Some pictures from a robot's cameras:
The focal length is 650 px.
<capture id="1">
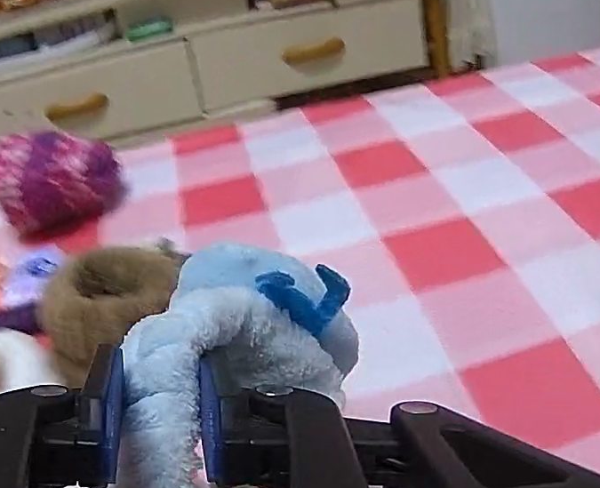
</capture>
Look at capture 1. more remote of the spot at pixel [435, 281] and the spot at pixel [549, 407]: the spot at pixel [435, 281]
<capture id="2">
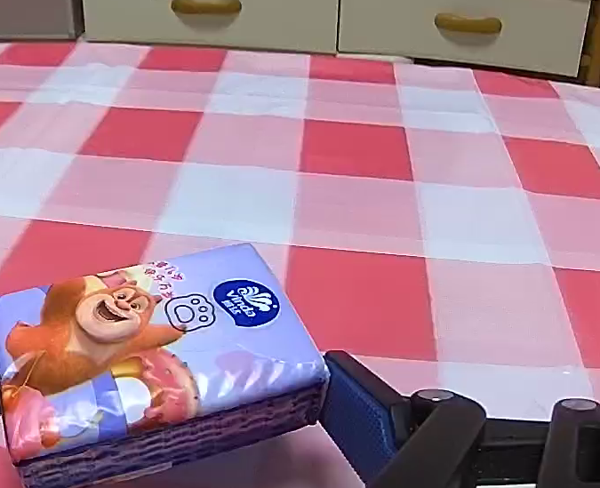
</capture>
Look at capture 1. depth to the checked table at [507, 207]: 35.7 centimeters
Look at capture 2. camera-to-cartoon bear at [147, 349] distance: 12.2 centimeters
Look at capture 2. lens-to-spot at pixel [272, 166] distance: 30.1 centimeters
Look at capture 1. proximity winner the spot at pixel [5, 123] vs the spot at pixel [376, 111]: the spot at pixel [376, 111]
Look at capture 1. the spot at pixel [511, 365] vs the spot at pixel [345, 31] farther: the spot at pixel [345, 31]
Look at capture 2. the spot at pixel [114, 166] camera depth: 29.2 centimeters
